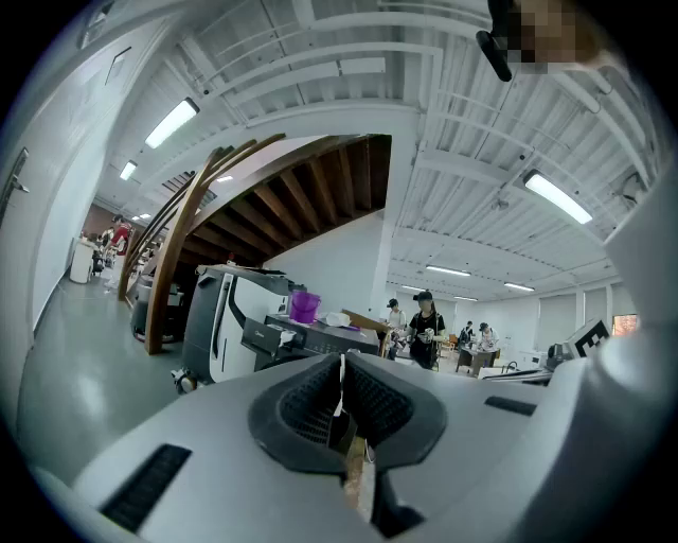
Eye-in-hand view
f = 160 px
> I'm trying to figure out if the point at <464, 266> or the point at <458, 232> is closer to the camera. Which?
the point at <458, 232>
> Range to the point at <295, 329>?
0.7 m
> Which one is less deep in the scene, the point at <355, 284> or the point at <477, 247>?
the point at <355, 284>
> the depth at the point at <427, 242>?
2.9 m
> Are the camera and the point at <432, 233> separated by more than 1.4 m? True or false?
true
